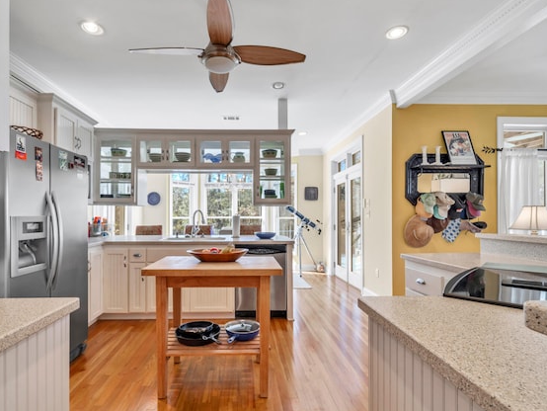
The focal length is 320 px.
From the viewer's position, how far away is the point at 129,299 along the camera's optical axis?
3.48 meters

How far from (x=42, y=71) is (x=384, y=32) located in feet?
11.1

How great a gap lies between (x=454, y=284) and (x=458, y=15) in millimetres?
2223

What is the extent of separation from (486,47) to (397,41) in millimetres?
675

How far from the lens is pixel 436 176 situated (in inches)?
158

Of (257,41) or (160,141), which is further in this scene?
(160,141)

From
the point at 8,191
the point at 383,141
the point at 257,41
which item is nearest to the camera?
the point at 8,191

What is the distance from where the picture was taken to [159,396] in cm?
199

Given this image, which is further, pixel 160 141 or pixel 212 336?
pixel 160 141

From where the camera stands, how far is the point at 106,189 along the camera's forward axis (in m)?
4.12

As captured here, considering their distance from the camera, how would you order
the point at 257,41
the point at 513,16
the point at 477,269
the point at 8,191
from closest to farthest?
the point at 477,269 → the point at 8,191 → the point at 513,16 → the point at 257,41

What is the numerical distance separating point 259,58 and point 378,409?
220 centimetres

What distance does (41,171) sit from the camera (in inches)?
86.4

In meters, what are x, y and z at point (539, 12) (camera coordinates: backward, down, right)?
(-2.29, -1.29, 1.77)

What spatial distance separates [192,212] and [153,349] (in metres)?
4.53

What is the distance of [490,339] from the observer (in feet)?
2.59

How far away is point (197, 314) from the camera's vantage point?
3.53m

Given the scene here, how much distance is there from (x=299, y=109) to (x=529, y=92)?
2.79 meters

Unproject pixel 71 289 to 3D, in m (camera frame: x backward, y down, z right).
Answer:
(-2.52, 0.69, -1.65)

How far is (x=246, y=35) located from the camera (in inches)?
110

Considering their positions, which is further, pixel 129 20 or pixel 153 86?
pixel 153 86

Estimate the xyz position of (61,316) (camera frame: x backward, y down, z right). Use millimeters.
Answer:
(-1037, 373, -712)

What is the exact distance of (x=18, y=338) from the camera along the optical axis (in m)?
0.81
